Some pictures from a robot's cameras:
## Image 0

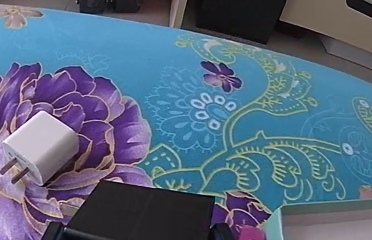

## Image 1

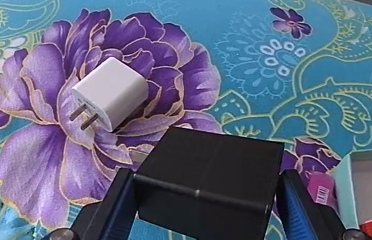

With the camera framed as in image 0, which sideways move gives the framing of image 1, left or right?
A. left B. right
A
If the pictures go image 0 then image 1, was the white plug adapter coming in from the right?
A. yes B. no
B
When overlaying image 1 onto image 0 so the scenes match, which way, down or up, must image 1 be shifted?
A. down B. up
A
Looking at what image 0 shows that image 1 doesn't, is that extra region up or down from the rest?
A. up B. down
A
